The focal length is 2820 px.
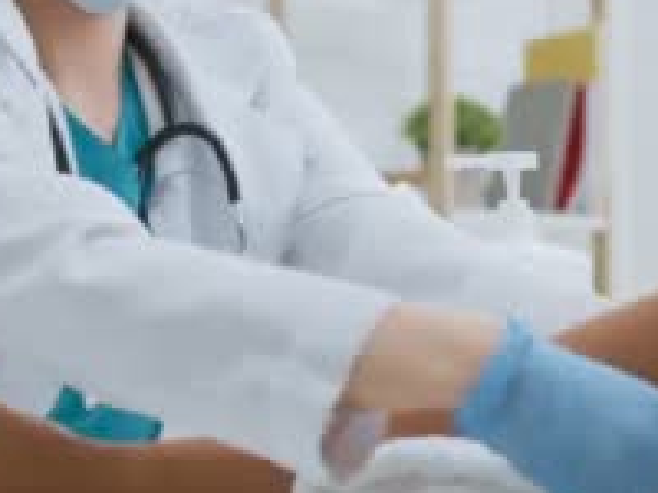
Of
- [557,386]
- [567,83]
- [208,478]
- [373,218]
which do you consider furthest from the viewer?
[567,83]

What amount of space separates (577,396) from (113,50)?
80cm

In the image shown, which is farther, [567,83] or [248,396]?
[567,83]

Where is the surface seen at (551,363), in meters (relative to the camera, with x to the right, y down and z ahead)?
(0.11, 0.06, 1.39)

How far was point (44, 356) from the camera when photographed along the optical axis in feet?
5.37

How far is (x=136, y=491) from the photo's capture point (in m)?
1.70

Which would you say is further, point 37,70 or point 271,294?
point 37,70

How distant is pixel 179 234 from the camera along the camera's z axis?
80.4 inches

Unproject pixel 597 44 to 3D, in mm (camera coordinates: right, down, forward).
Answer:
(412, -311, 4321)

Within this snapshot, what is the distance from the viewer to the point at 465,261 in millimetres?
2047

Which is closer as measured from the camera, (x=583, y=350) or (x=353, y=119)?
(x=583, y=350)

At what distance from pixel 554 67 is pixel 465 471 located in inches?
118

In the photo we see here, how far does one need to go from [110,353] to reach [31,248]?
0.36 feet

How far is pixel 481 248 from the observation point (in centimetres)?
205

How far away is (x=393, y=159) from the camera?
458 cm

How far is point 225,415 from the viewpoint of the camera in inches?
59.2

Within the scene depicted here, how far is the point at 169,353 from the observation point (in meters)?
1.53

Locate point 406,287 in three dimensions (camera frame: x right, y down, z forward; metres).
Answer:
(0.06, 0.03, 2.09)

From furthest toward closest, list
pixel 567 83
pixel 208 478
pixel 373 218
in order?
pixel 567 83
pixel 373 218
pixel 208 478

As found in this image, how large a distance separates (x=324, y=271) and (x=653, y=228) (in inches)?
107

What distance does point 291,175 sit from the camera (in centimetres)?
213

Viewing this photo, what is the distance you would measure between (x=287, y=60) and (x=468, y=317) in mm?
788

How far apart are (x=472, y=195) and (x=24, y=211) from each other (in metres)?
2.60
